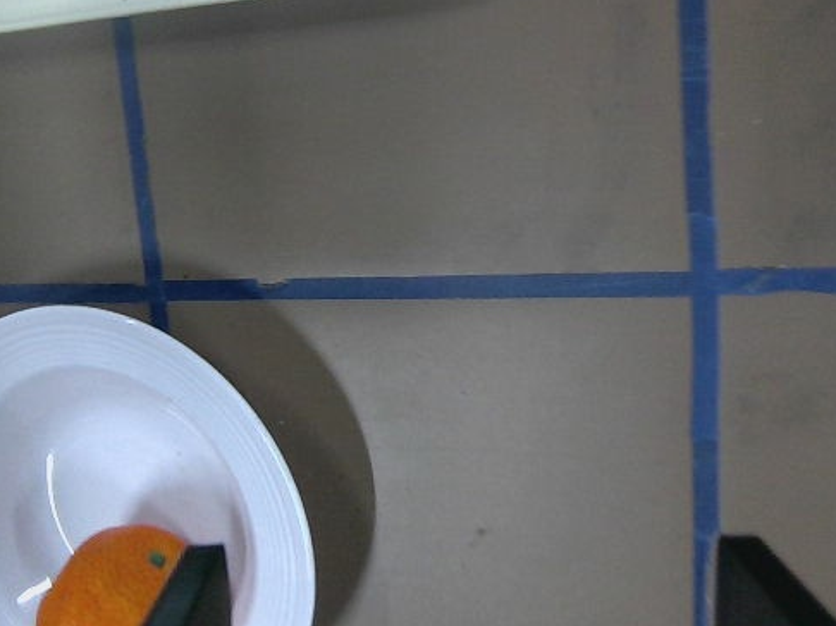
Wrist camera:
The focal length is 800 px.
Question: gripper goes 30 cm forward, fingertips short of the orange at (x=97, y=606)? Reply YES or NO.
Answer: NO.

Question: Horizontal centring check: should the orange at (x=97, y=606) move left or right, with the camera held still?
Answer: right

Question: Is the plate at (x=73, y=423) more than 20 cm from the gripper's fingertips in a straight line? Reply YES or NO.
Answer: YES.

